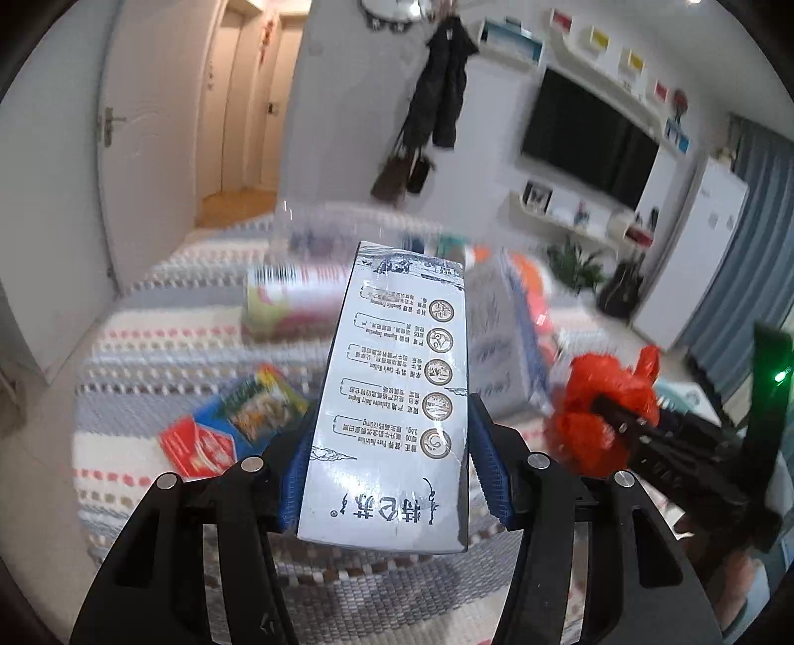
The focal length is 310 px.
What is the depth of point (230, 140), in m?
2.343
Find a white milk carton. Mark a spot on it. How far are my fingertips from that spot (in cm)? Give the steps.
Where the fingertips would meet: at (396, 408), depth: about 13.1 cm
White milk carton: at (397, 377), depth: about 11.3 cm
Forward = object depth - fingertip depth = 11.3 - 13.1 = -1.8 cm
Right of the fingertips: about 0.0 cm
Down from the fingertips: about -1.6 cm
Distance = sqrt(forward^2 + right^2 + down^2) = sqrt((-1.8)^2 + 0.0^2 + (-1.6)^2) = 2.4 cm
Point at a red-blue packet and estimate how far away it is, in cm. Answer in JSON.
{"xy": [229, 422], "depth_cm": 13.7}
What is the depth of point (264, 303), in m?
0.191
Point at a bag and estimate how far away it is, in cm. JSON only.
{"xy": [591, 417], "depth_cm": 18.4}
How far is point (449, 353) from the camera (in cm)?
12.4
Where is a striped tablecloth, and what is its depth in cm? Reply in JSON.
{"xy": [149, 348], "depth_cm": 18.1}
